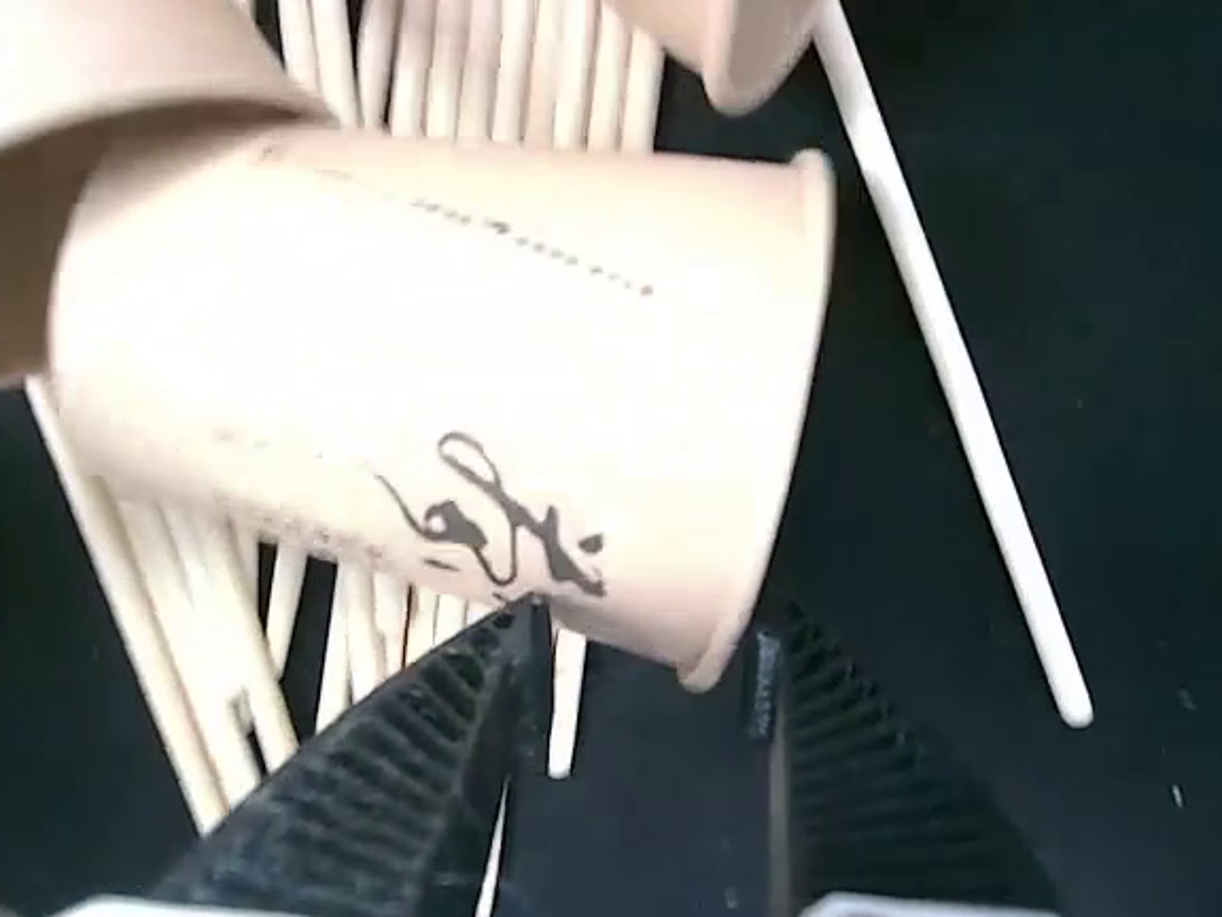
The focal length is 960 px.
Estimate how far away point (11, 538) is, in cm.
18.8
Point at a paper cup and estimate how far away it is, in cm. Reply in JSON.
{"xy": [489, 372], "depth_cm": 12.1}
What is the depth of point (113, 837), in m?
0.20
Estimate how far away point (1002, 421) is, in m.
0.17
